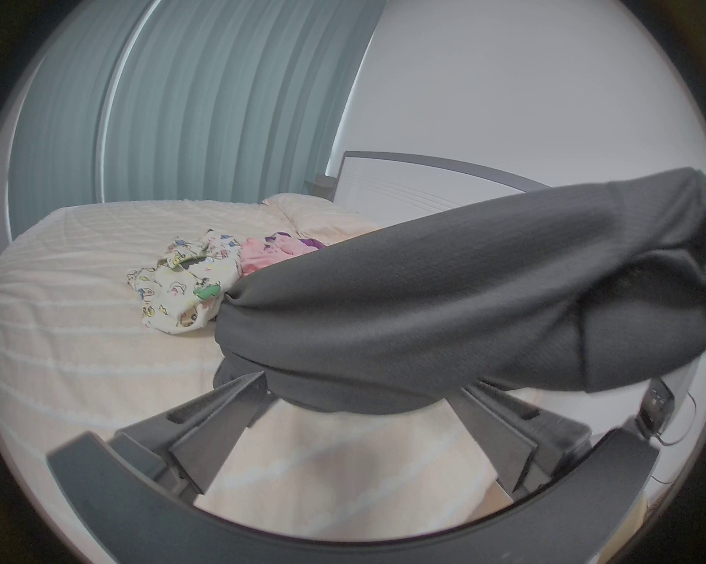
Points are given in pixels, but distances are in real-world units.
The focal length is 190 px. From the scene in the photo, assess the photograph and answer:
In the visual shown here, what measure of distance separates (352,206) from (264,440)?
3.712 feet

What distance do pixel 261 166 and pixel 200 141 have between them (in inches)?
19.23

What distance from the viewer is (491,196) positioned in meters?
0.486

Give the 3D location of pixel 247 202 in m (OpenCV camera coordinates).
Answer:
(-0.818, -0.621, 1.309)

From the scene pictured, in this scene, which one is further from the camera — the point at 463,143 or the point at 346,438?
the point at 463,143

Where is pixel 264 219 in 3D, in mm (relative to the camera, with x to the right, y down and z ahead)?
(-385, -273, 775)

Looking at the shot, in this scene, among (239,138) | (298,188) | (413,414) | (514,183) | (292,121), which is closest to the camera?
(413,414)

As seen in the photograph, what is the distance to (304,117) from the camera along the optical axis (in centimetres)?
116.0

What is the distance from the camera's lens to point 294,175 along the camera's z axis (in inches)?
56.61

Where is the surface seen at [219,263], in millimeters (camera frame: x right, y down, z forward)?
(-254, -34, 320)

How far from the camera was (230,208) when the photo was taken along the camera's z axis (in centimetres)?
84.0

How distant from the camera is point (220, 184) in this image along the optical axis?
1128mm

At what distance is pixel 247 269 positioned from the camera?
0.336m

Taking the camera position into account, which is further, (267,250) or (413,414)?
(267,250)

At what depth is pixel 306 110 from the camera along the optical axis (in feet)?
3.709

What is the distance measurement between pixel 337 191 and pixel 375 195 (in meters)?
0.418

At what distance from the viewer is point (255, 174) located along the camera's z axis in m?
1.227

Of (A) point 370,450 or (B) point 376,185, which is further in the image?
(B) point 376,185

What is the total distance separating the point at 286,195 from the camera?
40.81 inches

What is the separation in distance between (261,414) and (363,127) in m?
1.441

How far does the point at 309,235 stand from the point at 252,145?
1065 mm

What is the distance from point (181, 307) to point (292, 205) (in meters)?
0.756

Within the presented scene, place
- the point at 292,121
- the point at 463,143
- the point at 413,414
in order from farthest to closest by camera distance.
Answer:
1. the point at 292,121
2. the point at 463,143
3. the point at 413,414
